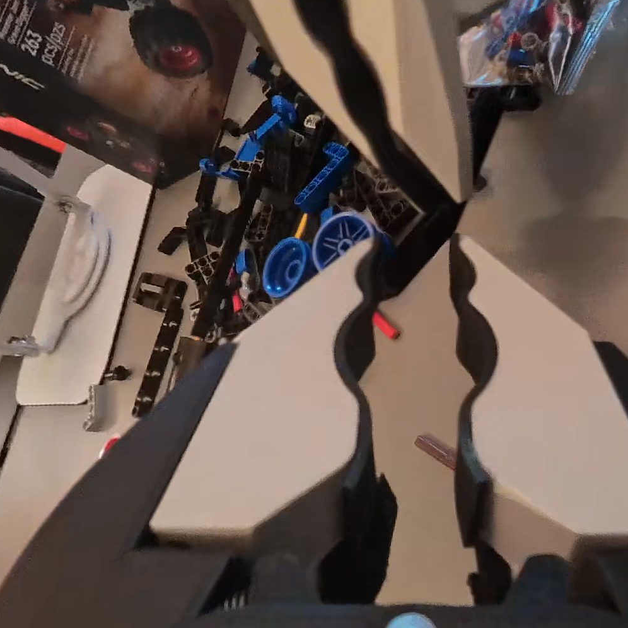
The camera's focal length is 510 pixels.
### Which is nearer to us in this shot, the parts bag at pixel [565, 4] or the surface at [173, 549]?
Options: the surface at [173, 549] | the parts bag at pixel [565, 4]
the surface at [173, 549]

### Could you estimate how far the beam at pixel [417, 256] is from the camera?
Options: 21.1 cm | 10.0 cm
21.1 cm

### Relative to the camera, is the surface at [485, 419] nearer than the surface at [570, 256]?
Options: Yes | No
Yes

